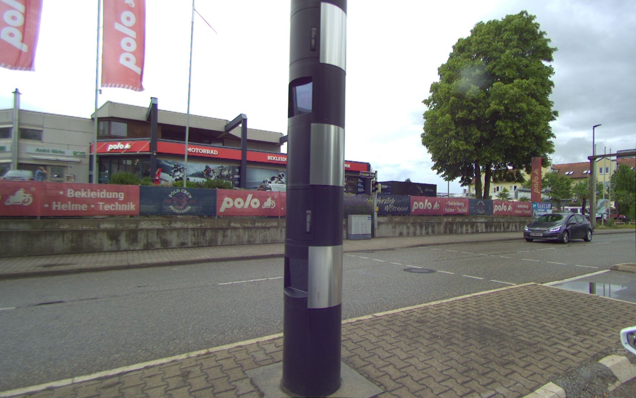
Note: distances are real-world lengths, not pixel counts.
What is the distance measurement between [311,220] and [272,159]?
28917 mm

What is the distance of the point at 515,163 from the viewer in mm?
32128

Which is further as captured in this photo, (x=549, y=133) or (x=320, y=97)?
(x=549, y=133)

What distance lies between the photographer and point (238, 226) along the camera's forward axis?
12232 millimetres

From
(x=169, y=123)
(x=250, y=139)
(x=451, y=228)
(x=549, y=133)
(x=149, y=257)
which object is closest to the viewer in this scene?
(x=149, y=257)

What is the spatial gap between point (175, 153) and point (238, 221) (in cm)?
1684

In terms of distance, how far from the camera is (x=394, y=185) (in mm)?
30387

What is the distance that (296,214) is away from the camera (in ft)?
7.45

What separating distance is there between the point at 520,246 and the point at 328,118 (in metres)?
13.7

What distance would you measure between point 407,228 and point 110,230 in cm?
1298

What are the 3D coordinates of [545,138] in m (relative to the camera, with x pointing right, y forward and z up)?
(19.52, 28.34, 5.22)

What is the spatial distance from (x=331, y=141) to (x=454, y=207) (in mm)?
18688

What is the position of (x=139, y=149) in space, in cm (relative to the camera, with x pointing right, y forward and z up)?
(-1395, 2521, 389)

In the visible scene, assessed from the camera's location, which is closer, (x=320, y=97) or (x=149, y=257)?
(x=320, y=97)

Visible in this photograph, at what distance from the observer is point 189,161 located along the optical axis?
89.0ft

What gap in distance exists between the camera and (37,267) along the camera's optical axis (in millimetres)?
7496

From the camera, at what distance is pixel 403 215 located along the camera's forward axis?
17.0 metres

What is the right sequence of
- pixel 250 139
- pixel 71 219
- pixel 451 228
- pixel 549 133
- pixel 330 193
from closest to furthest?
pixel 330 193
pixel 71 219
pixel 451 228
pixel 549 133
pixel 250 139

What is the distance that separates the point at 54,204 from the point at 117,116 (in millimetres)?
23548

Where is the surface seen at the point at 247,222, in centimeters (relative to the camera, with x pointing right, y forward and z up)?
(-281, 1251, -77)

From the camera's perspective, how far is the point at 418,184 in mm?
31919

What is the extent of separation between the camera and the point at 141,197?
35.0 feet

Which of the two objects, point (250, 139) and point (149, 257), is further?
point (250, 139)
